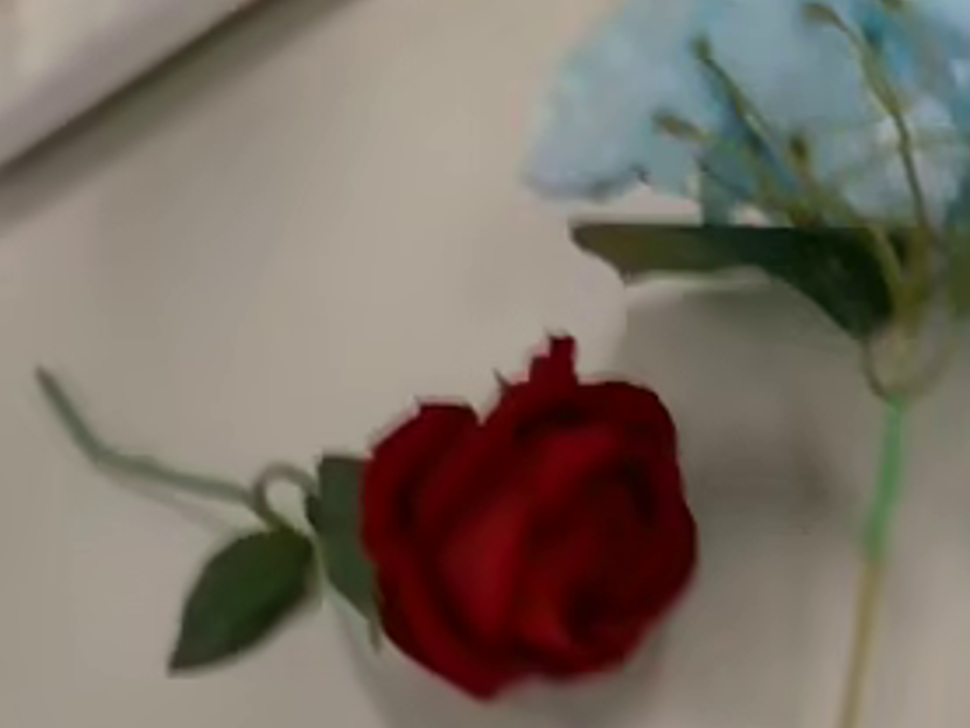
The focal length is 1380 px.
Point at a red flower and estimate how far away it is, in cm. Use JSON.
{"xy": [530, 526], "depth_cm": 31.2}
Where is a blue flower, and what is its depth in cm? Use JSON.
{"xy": [838, 50], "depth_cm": 30.1}
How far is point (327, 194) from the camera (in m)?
0.515
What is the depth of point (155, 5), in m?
0.578
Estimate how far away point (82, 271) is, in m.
0.567
